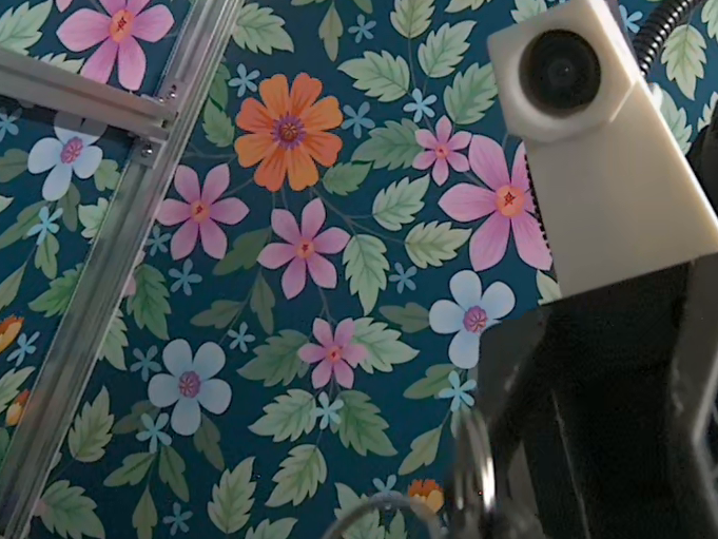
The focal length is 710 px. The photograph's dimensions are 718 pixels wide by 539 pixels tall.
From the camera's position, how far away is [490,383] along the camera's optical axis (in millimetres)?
177

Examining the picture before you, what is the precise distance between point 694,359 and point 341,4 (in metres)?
0.69

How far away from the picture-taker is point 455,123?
722mm

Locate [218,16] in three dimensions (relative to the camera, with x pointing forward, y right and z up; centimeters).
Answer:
(77.6, -14.8, 25.8)

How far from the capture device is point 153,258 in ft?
2.68

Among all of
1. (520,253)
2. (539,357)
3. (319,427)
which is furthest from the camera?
(319,427)

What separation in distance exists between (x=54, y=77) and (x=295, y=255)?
0.902 ft

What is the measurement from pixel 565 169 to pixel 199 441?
2.209 ft

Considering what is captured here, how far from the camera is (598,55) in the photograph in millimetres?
179

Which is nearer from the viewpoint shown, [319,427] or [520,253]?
[520,253]

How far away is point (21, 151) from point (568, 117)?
0.58 m

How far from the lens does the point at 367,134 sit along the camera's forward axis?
750 millimetres

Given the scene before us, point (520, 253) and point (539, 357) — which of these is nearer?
point (539, 357)

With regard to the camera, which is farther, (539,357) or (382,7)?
(382,7)

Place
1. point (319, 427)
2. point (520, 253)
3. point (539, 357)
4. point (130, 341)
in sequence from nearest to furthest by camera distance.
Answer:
point (539, 357)
point (520, 253)
point (319, 427)
point (130, 341)

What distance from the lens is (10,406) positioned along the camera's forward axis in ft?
2.62

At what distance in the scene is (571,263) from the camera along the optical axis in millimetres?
196

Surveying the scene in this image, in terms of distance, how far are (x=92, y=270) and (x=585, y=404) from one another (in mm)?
704

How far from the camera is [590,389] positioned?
0.18 m

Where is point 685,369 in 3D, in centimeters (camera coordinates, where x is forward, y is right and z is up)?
(13.1, 6.3, -1.8)

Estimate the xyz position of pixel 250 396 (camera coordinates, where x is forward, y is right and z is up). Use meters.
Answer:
(0.790, -0.102, -0.114)

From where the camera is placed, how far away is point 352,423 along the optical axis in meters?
0.76
